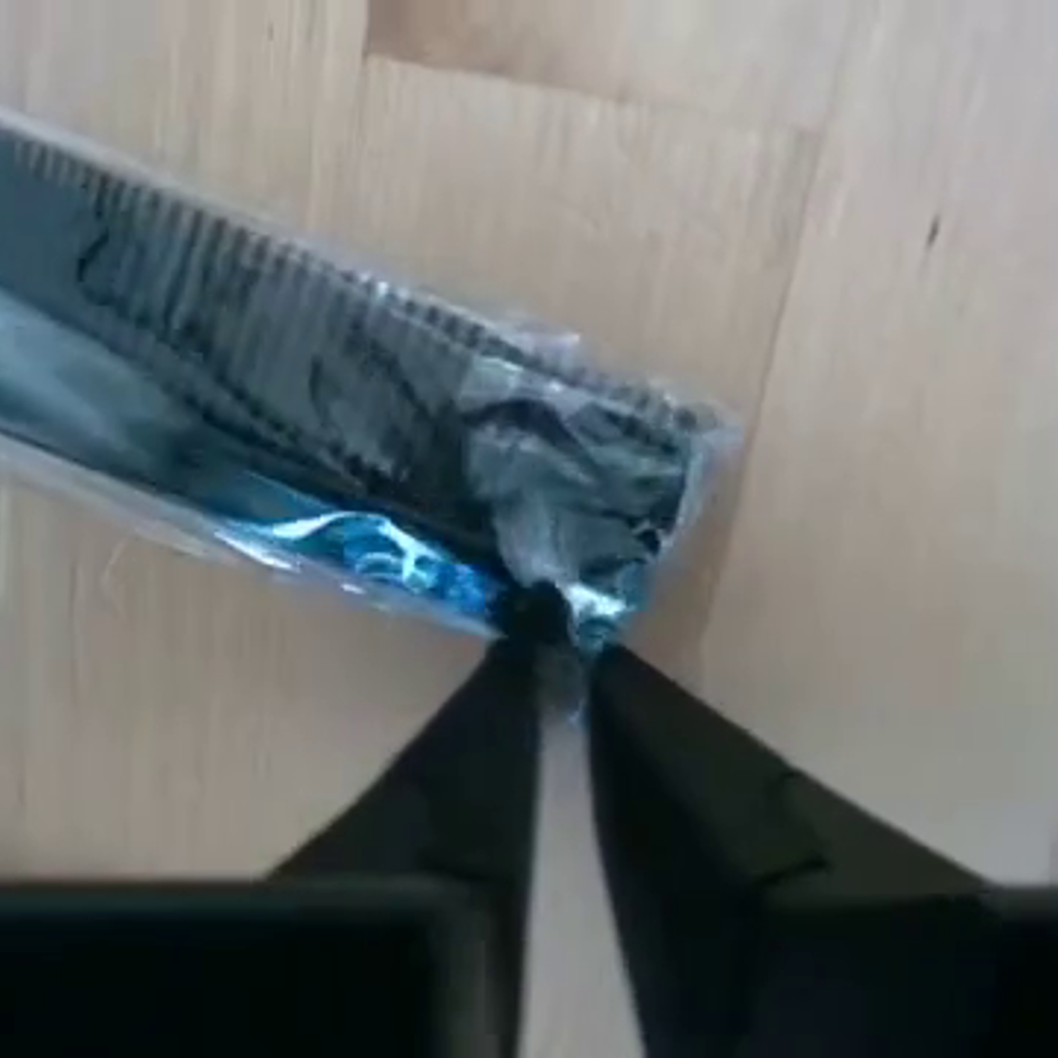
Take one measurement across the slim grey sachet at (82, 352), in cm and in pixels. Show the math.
Real size ≈ 3.0 cm
Opposite edges: (42, 449), (151, 186)
Size in the image = √((151 − 42)² + (449 − 186)²) = 285 px
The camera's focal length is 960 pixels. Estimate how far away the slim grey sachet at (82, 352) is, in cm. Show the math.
Distance from the camera = focal length × real size / size in the image = 960 × 3.0 / 285 = 10.1 cm
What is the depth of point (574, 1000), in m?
0.119
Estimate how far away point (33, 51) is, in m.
0.095
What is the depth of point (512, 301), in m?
0.099
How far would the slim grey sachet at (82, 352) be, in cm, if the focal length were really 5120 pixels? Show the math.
Distance from the camera = focal length × real size / size in the image = 5120 × 3.0 / 285 = 53.9 cm
